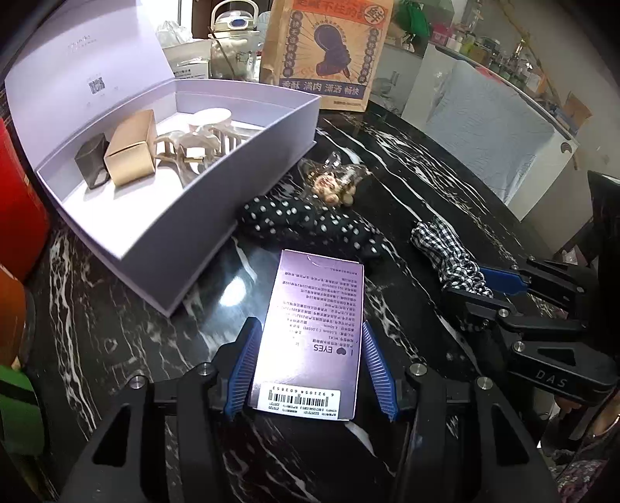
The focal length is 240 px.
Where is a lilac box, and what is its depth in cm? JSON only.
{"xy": [306, 372], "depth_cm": 10.1}
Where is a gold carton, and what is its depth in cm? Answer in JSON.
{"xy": [130, 154], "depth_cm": 14.7}
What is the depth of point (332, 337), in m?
0.110
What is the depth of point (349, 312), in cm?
11.8
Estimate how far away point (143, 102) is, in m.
0.195
